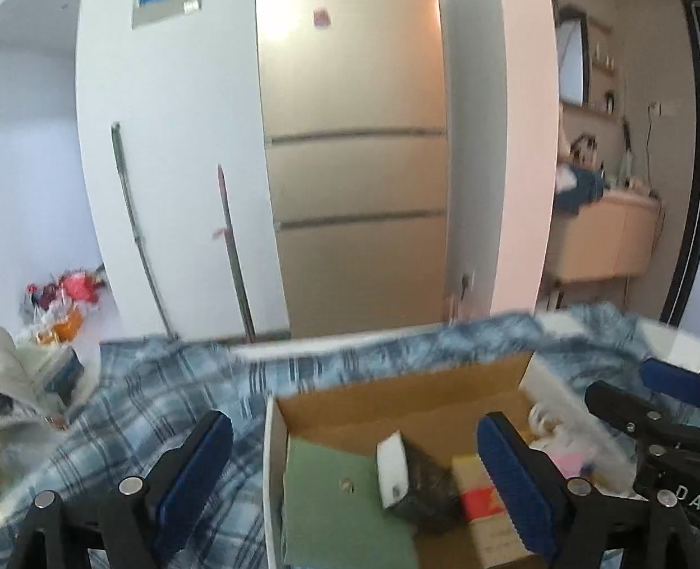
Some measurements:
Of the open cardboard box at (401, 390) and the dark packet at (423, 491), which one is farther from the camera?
open cardboard box

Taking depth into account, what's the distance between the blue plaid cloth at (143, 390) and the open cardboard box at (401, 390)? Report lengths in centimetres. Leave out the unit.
24.1

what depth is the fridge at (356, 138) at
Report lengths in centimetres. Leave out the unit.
89.4

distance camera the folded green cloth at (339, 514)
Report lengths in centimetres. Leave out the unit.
14.7

